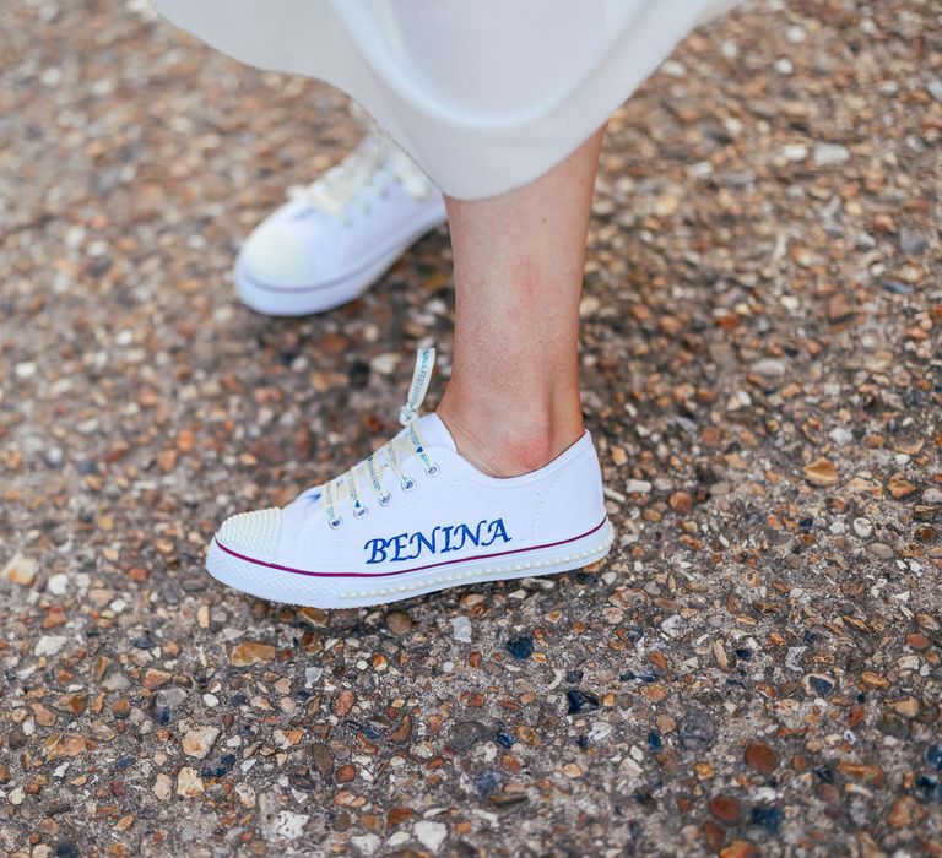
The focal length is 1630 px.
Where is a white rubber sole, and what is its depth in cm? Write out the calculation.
Pixel: (398, 581)
Opposite edges: (210, 574), (607, 552)
Size in the image = sqrt((607 - 210)**2 + (574 - 552)**2) = 398 px
Actual size ~ 24.8 cm
Depth = focal length * actual size / size in the image = 1630 * 24.8 / 398 = 101.6 cm
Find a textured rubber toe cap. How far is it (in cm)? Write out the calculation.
Pixel: (277, 256)
Opposite edges: (247, 239), (317, 280)
Size in the image = sqrt((317 - 247)**2 + (280 - 239)**2) = 81 px
Actual size ~ 6.1 cm
Depth = focal length * actual size / size in the image = 1630 * 6.1 / 81 = 122.8 cm
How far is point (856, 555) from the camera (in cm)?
102.4
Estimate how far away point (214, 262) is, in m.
1.30
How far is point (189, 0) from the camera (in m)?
0.94
